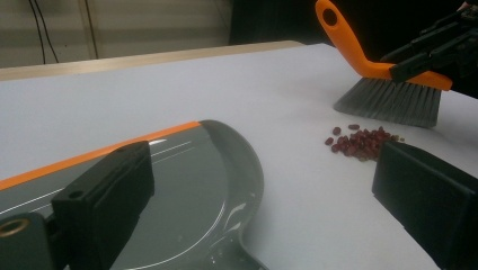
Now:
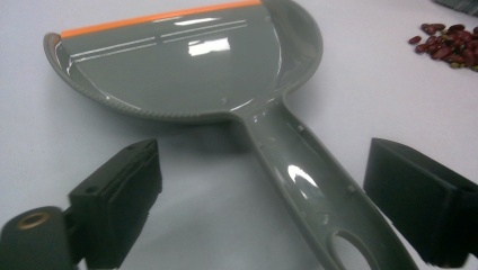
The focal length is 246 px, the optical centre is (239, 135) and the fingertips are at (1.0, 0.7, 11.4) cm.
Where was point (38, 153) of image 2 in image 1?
out of view
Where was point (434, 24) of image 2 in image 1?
[339, 127]
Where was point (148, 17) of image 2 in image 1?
[94, 153]
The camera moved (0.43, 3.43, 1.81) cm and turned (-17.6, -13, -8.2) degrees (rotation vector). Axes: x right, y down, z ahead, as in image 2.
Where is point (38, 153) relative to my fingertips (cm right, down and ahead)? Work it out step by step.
Match in image 1: out of view, so can't triangulate
Estimated depth ≈ 13.6 cm
Right of the camera = (x - centre x) * depth / focal length = (38 - 239) * 13.6 / 246 = -11.1 cm
Down from the camera = (y - centre y) * depth / focal length = (153 - 135) * 13.6 / 246 = 1.0 cm
From the fingertips = (right, down, depth) - fingertips = (-11.1, 1.0, 13.6) - (1.0, 0.7, 11.4) = (-12.1, 0.3, 2.2) cm
Between the fingers? no
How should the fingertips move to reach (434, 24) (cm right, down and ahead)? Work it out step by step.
Match in image 1: (339, 127)
Lens distortion: small
Corrected for the turn = (339, 127) rotated by (17.6, 13, 8.2) degrees = (426, 64)
Parallax in y = 64 - 24 = 40 px
Pixels from centre = 64 - 135 = -71 px
Depth = (focal length * move down - pixels from centre * move ahead) / parallax = (246 * 3.43 - (-71) * 1.81) / 40 = (843.78 - (-128.51)) / 40 = 972.29 / 40 = 24.3 cm
Right of the camera ≈ 19.6 cm
Down from the camera ≈ -11.1 cm
From the fingertips = (right, down, depth) - fingertips = (19.6, -11.1, 24.3) - (1.0, 0.7, 11.4) = (18.6, -11.8, 12.9) cm
Between the fingers? no
